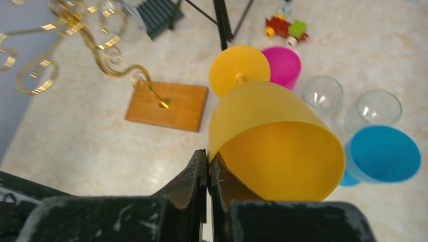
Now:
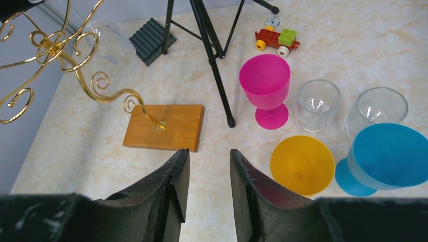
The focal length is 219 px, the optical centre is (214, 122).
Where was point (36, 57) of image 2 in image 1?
[54, 27]
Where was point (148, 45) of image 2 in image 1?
[153, 17]
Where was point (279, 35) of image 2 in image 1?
[289, 24]
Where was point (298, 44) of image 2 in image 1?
[307, 36]
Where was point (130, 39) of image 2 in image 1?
[137, 10]
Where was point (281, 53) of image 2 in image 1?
[289, 44]
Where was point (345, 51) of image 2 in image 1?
[350, 49]
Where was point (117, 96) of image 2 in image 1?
[127, 71]
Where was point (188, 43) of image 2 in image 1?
[195, 21]
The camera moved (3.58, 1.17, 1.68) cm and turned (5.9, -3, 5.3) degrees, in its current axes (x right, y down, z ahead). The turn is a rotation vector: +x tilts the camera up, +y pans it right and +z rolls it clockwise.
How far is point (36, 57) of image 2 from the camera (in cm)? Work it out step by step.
Same point in image 1: (54, 27)
Lens distortion: small
Corrected for the turn = (54, 27) rotated by (-5.9, 3, -5.3) degrees = (69, 69)
Disparity in x = 69 - 36 = 33 px
Pixels from centre = 69 - 214 = -145 px
Depth = (focal length * move right - pixels from centre * move ahead) / disparity = (219 * 3.58 - (-145) * 1.68) / 33 = (784.02 - (-243.6)) / 33 = 1027.62 / 33 = 31.1 cm
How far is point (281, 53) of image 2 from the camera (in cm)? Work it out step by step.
Same point in image 1: (289, 44)
Lens distortion: small
Corrected for the turn = (289, 44) rotated by (-5.9, 3, -5.3) degrees = (293, 60)
Disparity in x = 293 - 281 = 12 px
Pixels from centre = 293 - 214 = 79 px
Depth = (focal length * move right - pixels from centre * move ahead) / disparity = (219 * 3.58 - 79 * 1.68) / 12 = (784.02 - 132.72) / 12 = 651.3 / 12 = 54.3 cm
